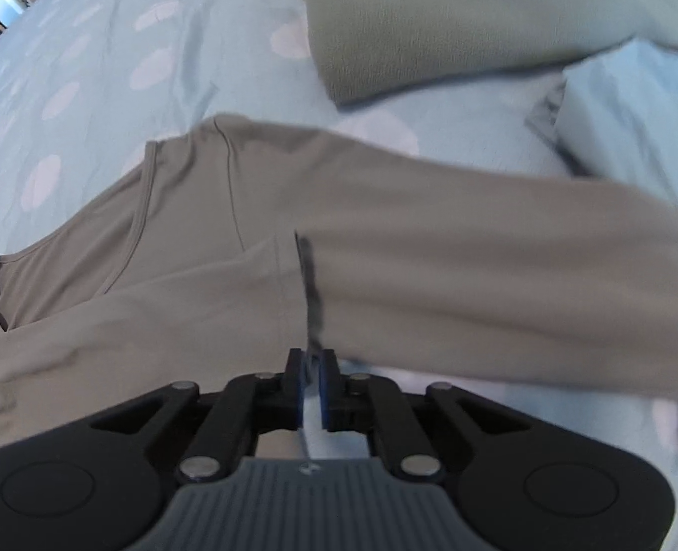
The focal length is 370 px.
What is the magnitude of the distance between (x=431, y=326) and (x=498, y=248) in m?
0.054

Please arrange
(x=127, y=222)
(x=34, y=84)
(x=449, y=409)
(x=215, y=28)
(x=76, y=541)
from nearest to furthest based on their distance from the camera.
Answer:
1. (x=76, y=541)
2. (x=449, y=409)
3. (x=127, y=222)
4. (x=215, y=28)
5. (x=34, y=84)

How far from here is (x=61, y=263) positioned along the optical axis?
9.92 inches

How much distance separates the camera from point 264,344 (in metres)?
0.178

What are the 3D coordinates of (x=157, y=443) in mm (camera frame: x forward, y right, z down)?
(61, -34, 33)

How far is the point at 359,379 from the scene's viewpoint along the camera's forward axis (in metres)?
0.101

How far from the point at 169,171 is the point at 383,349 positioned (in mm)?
194

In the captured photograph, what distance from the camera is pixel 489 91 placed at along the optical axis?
22.5 cm

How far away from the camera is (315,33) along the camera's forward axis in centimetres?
21.3

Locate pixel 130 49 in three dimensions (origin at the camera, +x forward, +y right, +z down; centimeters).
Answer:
(34.5, -25.1, -27.9)

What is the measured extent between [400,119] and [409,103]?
0.052 ft

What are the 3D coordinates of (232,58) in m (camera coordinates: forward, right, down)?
(0.287, -0.093, -0.195)

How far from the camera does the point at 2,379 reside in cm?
22.4

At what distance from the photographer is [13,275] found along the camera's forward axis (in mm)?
264

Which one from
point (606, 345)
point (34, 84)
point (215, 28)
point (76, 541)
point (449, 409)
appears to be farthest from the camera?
point (34, 84)

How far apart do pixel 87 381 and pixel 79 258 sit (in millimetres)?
100

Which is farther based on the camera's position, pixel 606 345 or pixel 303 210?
pixel 303 210

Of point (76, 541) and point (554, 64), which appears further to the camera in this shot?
point (554, 64)

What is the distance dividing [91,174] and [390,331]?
0.978 ft

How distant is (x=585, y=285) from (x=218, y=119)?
247 millimetres

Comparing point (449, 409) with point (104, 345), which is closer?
point (449, 409)

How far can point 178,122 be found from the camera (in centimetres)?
27.5

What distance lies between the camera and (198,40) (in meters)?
0.310
